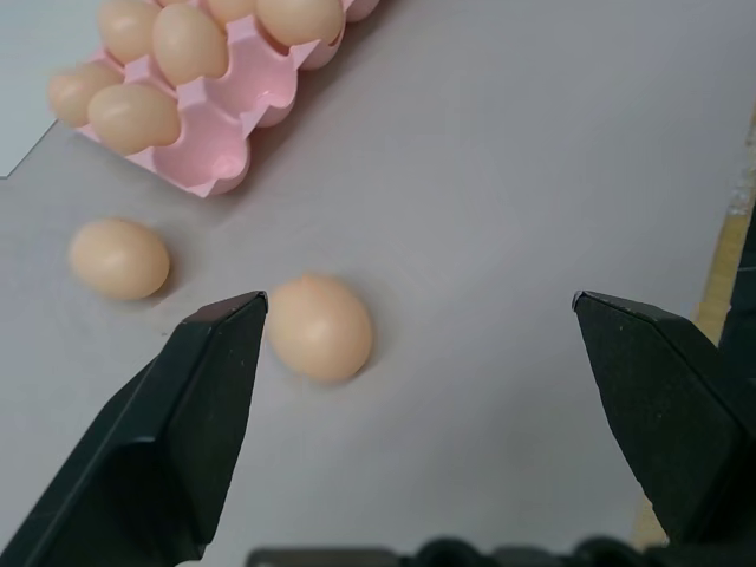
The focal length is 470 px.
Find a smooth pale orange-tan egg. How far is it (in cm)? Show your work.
Position in the image: (72, 88)
Opposite edges: (57, 115), (100, 63)
Apparent span = √((100 − 57)² + (115 − 63)²) = 67 px
Real span ≈ 3.8 cm
Distance = focal length × real span / apparent span = 470 × 3.8 / 67 = 26.7 cm
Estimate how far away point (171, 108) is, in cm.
24.2
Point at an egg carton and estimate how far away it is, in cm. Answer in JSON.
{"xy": [206, 162], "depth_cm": 24.5}
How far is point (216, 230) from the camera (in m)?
0.242
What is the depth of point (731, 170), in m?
0.203
